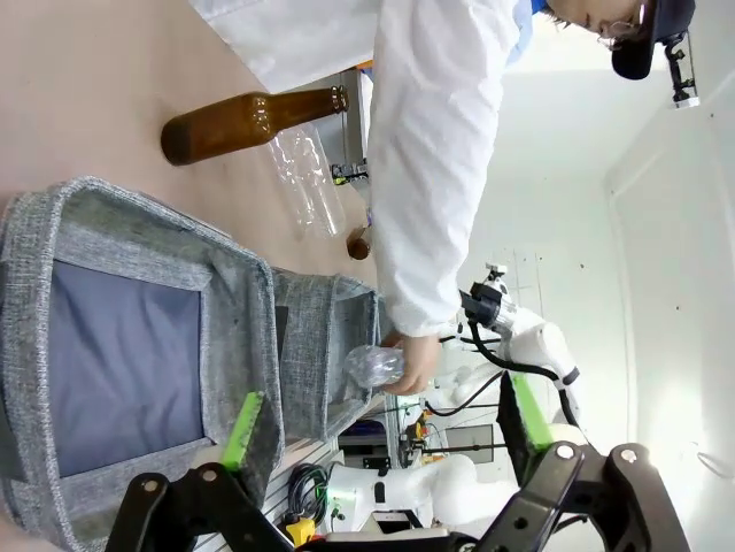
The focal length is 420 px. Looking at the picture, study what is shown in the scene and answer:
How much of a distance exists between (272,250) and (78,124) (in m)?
0.369

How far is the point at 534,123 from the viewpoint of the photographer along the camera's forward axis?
2451 mm

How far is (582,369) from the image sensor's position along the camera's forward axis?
3.300 meters

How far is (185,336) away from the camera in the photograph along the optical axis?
388 mm

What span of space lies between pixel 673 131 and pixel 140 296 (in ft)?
9.091

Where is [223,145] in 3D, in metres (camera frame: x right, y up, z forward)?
(-0.139, 0.132, 0.370)

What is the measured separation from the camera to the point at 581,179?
10.946 feet

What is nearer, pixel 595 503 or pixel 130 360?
pixel 595 503

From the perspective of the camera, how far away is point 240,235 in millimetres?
520

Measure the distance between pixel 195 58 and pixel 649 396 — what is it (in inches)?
144.63

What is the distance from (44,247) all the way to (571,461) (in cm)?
24.1

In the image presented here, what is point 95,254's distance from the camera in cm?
27.9

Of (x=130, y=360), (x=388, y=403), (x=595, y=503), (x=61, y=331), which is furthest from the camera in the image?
(x=388, y=403)

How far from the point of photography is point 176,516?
0.290 feet

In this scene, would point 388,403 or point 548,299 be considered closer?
point 388,403

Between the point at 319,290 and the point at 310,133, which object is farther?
the point at 310,133

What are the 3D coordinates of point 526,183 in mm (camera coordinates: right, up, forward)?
(1428, 889, 3493)

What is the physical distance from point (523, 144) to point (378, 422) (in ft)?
7.023

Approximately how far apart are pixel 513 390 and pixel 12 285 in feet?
0.827

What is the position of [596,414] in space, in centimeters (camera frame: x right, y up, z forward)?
(205.9, -118.6, 323.0)

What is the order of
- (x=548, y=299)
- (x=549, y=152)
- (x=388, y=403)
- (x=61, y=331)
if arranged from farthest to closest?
(x=548, y=299) → (x=549, y=152) → (x=388, y=403) → (x=61, y=331)

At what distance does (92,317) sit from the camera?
27.2cm

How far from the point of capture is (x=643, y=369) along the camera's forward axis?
2.933 m
